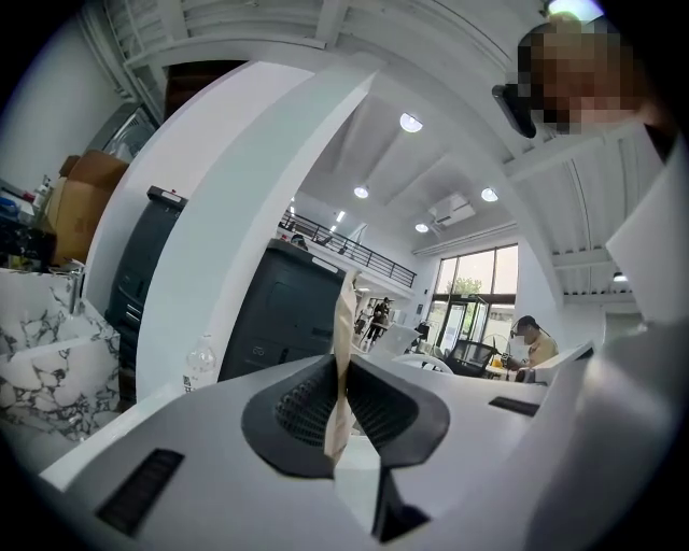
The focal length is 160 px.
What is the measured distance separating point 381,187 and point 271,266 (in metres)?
6.108

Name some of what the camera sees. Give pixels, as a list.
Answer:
- packet (342, 324)

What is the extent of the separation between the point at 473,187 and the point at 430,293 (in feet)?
13.423

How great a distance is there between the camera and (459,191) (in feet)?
13.753

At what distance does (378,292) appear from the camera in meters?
6.907

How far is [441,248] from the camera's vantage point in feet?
19.231

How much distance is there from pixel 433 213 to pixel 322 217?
428.0cm

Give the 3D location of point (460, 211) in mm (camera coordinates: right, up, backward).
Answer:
(3991, 2188, -4579)

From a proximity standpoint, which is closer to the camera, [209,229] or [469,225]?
[209,229]

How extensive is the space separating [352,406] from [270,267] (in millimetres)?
635

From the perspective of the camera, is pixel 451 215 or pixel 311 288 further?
pixel 451 215

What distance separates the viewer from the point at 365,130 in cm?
387.0

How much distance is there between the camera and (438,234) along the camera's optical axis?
583.4 cm

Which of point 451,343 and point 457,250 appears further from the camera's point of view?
point 457,250

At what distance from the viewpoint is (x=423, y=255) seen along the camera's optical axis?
22.168 feet

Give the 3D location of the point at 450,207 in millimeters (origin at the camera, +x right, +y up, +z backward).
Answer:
(3556, 2265, -4526)

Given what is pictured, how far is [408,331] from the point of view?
1.291 metres

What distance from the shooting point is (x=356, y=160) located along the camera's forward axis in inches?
195.10
